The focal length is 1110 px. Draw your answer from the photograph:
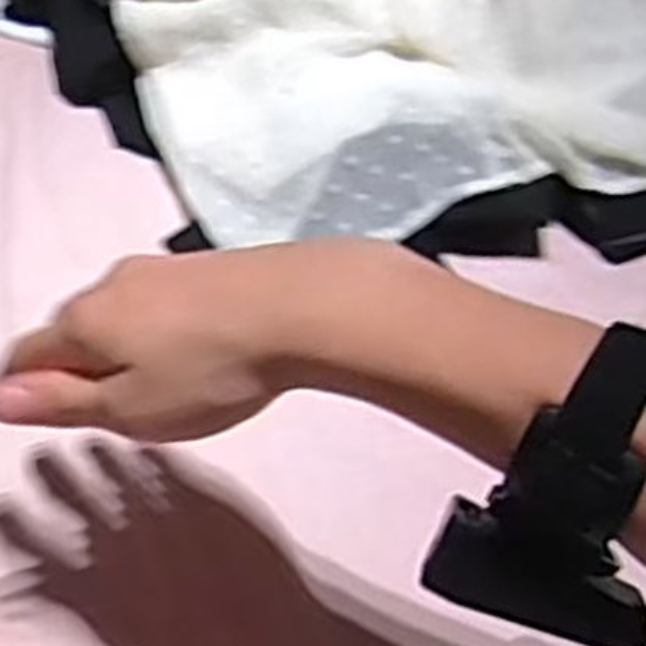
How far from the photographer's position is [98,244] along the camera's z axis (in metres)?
0.655

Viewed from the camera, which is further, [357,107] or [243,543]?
[357,107]

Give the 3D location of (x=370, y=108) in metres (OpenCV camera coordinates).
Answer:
(0.029, -0.132, 0.671)

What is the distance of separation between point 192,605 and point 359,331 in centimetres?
19.0

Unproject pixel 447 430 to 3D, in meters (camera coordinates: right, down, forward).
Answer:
(0.039, 0.034, 0.359)

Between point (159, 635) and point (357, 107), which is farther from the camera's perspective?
point (357, 107)

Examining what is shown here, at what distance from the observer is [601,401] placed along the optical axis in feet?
1.084

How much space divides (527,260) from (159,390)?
0.367 m

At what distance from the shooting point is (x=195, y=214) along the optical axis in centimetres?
67.0

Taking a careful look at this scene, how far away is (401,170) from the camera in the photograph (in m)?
0.662

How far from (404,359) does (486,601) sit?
87 mm

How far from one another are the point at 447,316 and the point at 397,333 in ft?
0.055

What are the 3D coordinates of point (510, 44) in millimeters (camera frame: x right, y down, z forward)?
(125, -185, 725)

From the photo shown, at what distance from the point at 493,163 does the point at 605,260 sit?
0.305ft

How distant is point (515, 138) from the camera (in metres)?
0.693

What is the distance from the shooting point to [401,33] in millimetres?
720

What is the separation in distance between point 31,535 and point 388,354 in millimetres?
232

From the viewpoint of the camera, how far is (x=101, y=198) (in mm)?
689

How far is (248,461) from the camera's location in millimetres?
540

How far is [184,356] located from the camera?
1.224 feet
